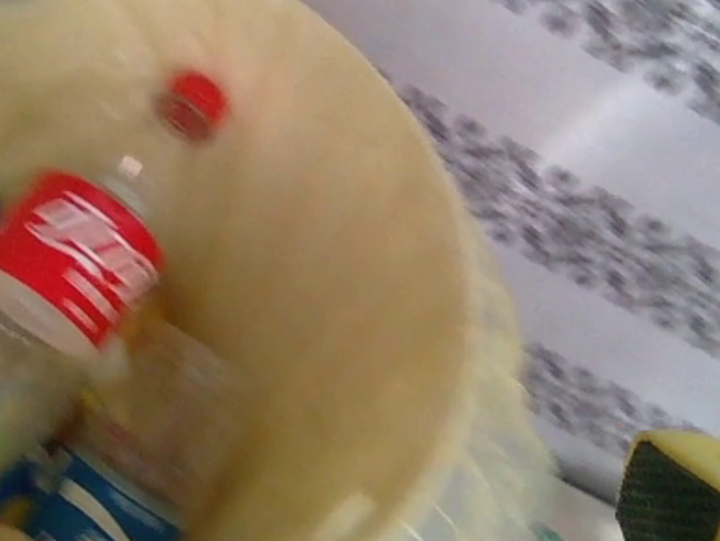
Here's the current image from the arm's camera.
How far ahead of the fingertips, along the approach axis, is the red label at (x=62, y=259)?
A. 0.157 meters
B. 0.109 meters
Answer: A
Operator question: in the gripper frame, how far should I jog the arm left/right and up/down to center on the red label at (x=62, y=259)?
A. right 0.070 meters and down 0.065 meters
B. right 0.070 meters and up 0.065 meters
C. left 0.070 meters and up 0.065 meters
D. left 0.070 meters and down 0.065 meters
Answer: D
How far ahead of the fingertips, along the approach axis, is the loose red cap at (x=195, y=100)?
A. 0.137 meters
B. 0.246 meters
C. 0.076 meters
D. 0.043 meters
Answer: B
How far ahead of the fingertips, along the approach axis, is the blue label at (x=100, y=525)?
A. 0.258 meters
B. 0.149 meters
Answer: B
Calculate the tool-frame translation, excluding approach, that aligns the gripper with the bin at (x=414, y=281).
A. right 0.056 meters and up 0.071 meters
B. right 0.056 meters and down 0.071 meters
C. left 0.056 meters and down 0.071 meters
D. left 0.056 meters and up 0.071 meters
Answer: B
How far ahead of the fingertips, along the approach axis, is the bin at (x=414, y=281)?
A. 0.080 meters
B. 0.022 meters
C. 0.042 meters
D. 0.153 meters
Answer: D
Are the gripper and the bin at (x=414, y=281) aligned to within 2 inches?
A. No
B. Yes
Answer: A
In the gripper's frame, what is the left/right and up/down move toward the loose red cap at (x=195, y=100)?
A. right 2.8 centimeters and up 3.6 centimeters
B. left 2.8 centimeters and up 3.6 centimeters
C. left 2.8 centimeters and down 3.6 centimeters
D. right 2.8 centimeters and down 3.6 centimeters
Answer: C
